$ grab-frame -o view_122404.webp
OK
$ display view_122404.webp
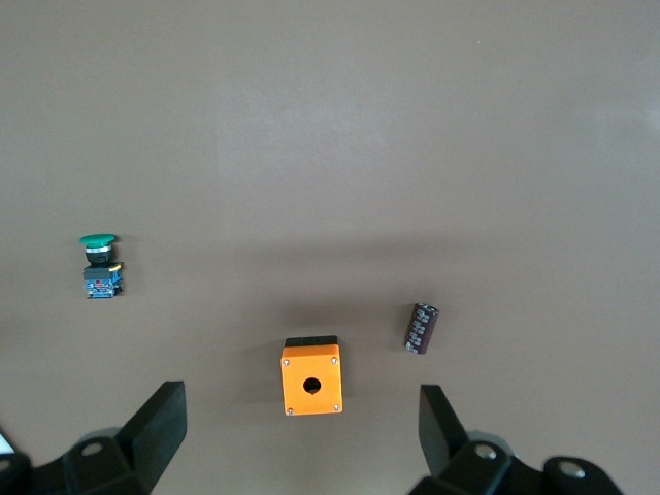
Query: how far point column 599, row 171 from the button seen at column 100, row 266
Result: ~0.651 metres
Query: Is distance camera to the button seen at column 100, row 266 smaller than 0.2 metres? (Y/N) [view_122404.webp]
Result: N
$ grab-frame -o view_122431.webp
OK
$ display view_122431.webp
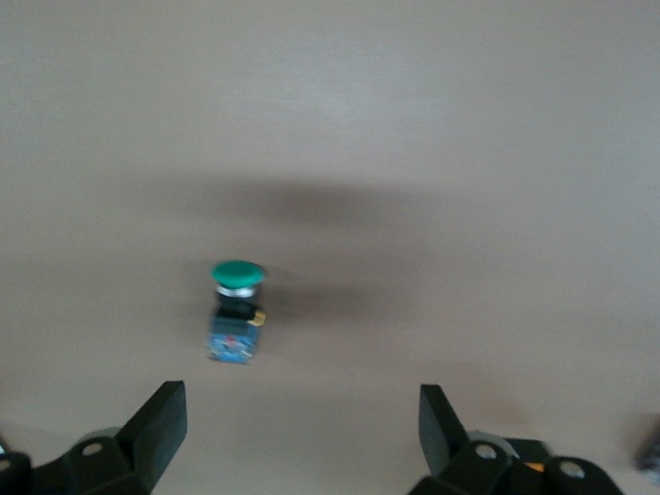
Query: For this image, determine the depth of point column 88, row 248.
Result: ~0.325 metres
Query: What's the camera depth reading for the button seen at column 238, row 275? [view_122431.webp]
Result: ~0.310 metres
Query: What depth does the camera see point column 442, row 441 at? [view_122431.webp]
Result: ~0.116 metres
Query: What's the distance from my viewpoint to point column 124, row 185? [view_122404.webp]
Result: ~0.502 metres
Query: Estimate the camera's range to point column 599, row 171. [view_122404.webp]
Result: ~0.515 metres
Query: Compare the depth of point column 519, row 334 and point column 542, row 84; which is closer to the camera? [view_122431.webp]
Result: point column 542, row 84
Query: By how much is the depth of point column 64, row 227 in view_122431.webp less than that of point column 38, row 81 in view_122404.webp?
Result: 0.157 metres
